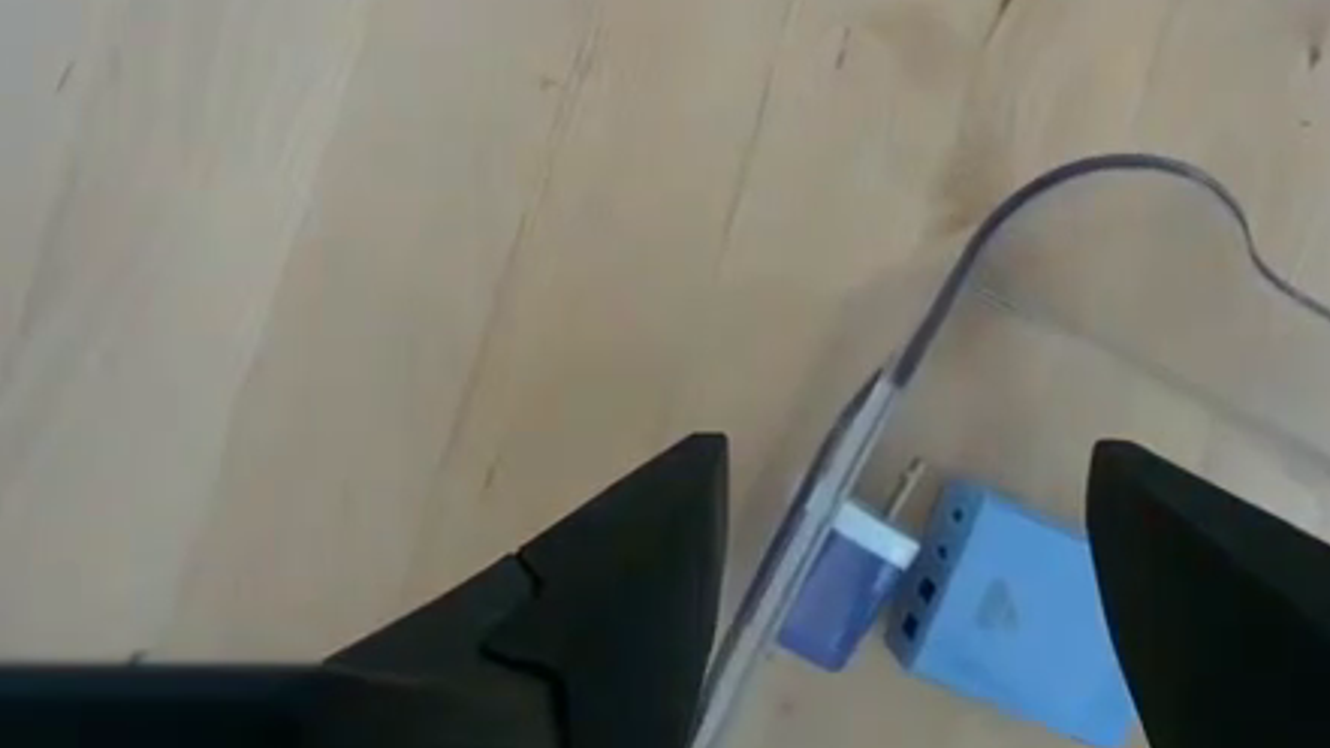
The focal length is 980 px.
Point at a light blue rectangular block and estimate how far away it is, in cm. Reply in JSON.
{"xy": [996, 631], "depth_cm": 22.0}
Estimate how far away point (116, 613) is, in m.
0.216
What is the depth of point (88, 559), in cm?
21.5
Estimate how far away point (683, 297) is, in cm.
23.8
